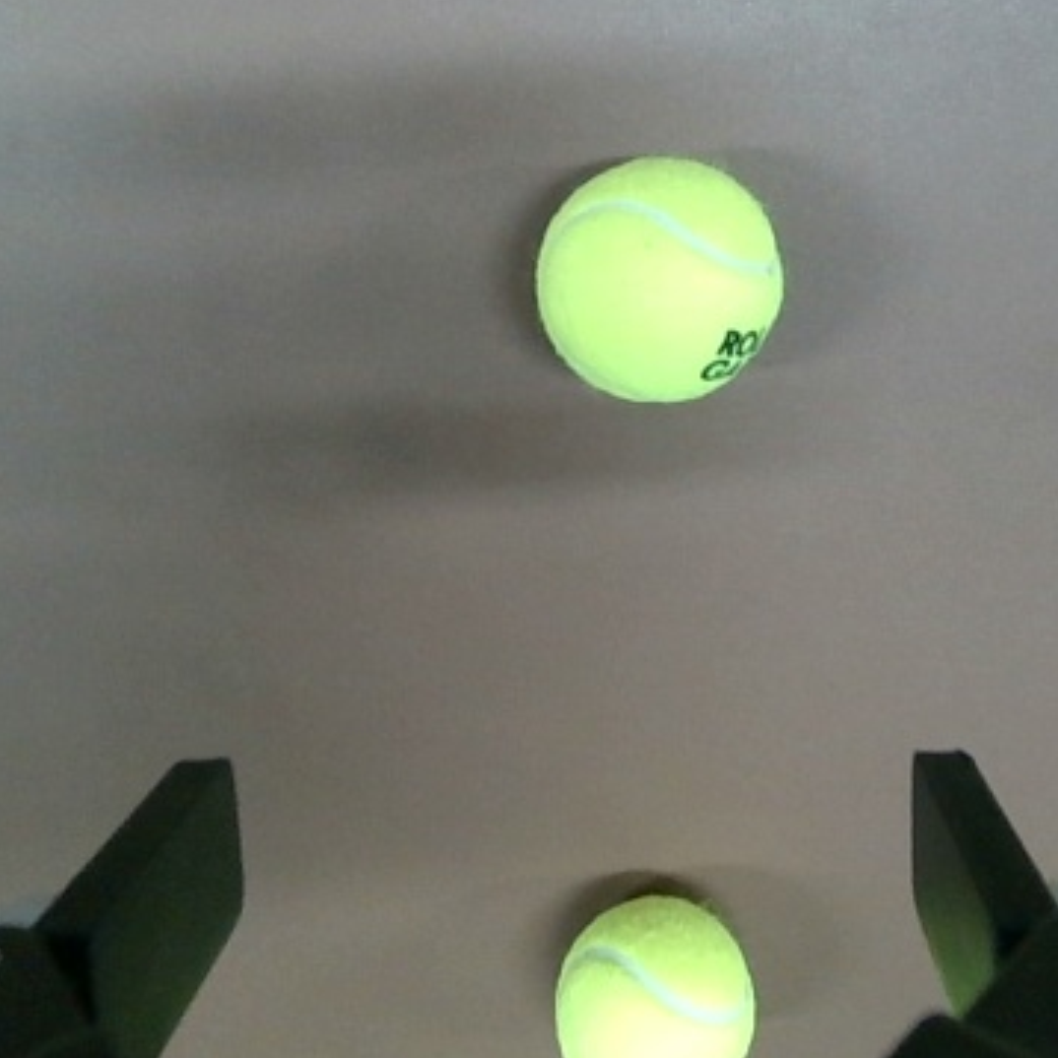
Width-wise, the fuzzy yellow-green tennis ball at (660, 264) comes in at 66 mm.
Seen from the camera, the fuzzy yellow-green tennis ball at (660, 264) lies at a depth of 297 mm.
